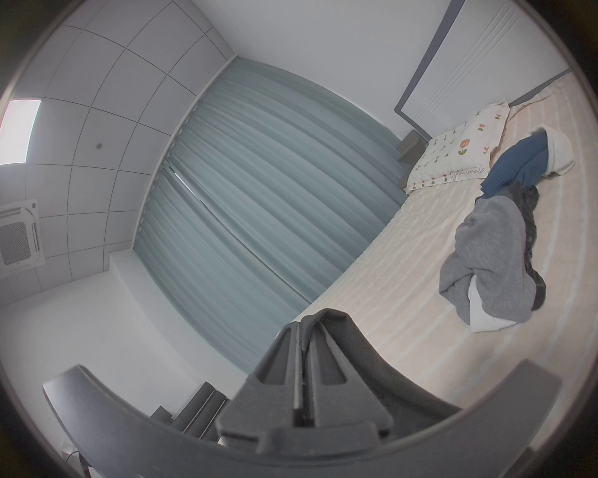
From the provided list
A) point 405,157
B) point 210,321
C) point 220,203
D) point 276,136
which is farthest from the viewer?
point 210,321

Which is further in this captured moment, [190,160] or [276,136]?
[190,160]

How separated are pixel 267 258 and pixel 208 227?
2.445ft

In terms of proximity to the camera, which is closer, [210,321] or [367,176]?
[367,176]

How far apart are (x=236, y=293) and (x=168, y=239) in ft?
3.949

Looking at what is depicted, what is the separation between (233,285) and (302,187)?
4.054ft

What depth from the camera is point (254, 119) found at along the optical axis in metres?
1.362

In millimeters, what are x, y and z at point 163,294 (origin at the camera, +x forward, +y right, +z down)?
(1943, -2064, 845)

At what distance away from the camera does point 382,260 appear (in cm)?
70.8

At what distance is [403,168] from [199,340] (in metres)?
3.220

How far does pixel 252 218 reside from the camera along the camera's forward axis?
1.500m

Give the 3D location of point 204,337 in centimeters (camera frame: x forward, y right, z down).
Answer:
(191.1, -136.5, 142.3)

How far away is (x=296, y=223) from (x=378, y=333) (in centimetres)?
113.7

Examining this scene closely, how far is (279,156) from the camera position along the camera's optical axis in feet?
4.500

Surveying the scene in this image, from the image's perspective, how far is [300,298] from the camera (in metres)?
1.515

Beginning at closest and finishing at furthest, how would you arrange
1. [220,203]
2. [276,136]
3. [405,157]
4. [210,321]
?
[405,157]
[276,136]
[220,203]
[210,321]

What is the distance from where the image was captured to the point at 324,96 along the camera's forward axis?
122.1 centimetres

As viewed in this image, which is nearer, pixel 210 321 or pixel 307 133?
pixel 307 133

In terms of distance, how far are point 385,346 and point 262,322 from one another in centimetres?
158.8

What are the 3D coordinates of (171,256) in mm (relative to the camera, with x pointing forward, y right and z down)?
(1806, -1694, 231)

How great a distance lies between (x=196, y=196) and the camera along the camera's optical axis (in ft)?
5.228

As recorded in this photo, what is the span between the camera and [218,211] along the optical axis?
5.126 ft

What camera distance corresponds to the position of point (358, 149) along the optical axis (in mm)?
1248
